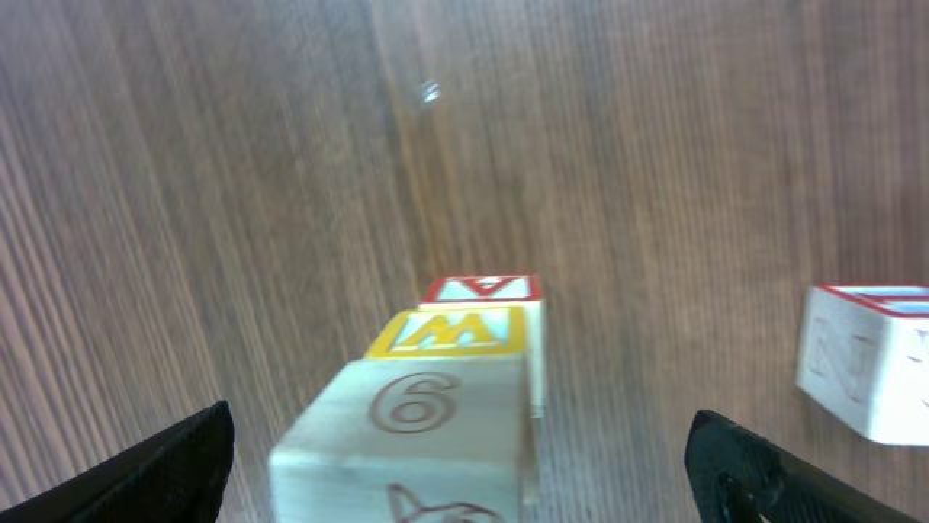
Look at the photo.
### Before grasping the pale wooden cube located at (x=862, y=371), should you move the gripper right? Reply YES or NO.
YES

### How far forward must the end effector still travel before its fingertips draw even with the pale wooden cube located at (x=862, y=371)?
18 mm

